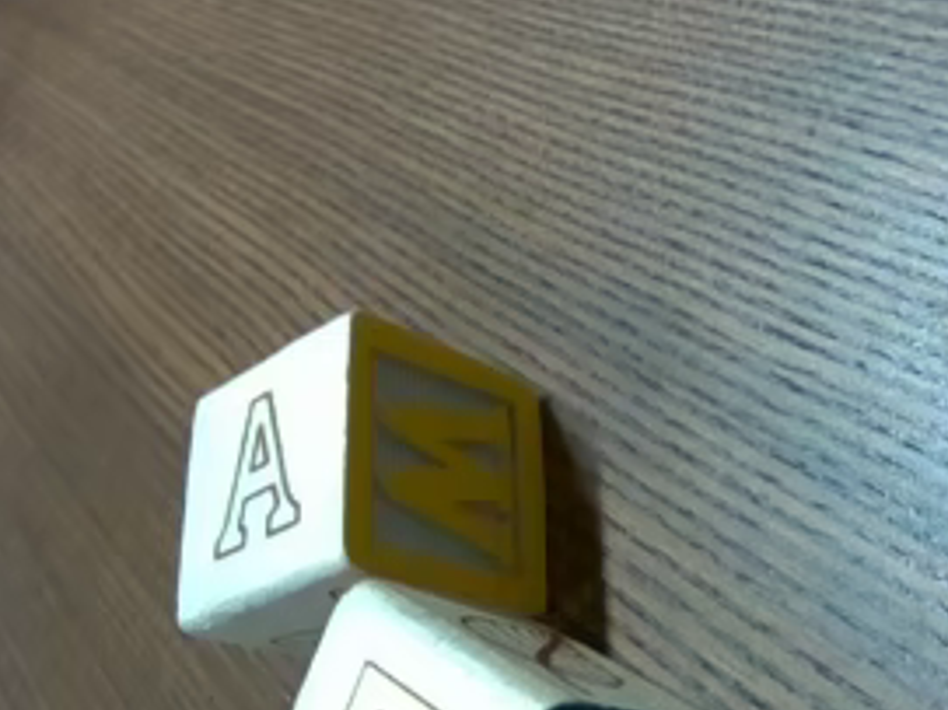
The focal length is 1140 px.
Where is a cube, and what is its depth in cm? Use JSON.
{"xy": [365, 445], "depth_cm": 11.7}
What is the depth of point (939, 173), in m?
0.115
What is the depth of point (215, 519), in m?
0.127
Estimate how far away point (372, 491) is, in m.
0.116
